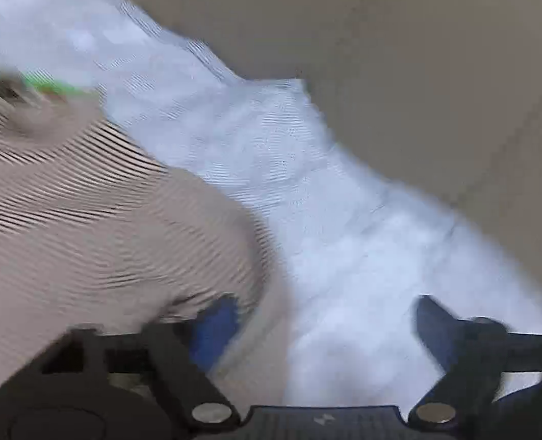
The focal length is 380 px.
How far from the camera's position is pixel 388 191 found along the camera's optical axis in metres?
0.34

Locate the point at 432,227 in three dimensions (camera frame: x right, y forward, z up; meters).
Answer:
(0.145, 0.324, -0.007)

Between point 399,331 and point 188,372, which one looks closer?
point 188,372

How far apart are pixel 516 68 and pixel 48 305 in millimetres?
347

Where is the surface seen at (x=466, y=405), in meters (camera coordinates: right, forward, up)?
(0.033, 0.055, -0.033)

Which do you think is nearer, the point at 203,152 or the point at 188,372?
the point at 188,372

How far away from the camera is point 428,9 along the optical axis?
260 millimetres

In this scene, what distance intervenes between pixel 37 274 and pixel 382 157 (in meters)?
0.30

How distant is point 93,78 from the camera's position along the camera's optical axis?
1.017 feet

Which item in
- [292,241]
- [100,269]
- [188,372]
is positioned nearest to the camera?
[188,372]

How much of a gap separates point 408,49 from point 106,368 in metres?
0.31

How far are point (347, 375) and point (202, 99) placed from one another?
0.826 feet

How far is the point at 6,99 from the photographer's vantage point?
0.21 m

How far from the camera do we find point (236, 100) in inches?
12.63

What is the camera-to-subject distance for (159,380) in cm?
7.1

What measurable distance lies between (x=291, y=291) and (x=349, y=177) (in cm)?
13.7

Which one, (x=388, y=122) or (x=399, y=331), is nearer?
(x=399, y=331)

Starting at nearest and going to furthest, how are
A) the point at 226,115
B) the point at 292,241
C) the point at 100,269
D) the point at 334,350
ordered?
the point at 100,269
the point at 334,350
the point at 292,241
the point at 226,115

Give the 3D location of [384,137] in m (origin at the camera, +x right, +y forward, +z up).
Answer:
(0.102, 0.333, 0.076)

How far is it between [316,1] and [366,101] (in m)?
0.11

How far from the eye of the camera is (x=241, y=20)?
1.165 feet

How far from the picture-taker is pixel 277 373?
19.7 cm

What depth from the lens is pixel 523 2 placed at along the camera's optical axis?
21.5 cm
